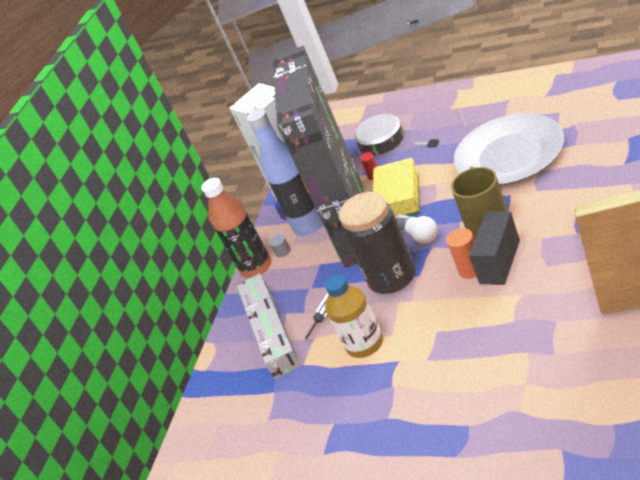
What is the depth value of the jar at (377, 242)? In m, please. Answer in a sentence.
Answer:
From the viewpoint of this photo, the jar at (377, 242) is 1.38 meters away.
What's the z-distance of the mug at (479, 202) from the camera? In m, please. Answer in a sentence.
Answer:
The distance from the camera to the mug at (479, 202) is 1.41 meters.
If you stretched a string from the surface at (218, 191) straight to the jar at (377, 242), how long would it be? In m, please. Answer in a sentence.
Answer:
The 3D distance between the surface at (218, 191) and the jar at (377, 242) comes to 0.28 meters.
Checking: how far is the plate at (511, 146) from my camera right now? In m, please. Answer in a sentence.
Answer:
Along the camera's viewing axis, the plate at (511, 146) is 1.60 meters out.
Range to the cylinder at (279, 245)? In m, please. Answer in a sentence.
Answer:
The distance between the camera and the cylinder at (279, 245) comes out to 1.59 meters.
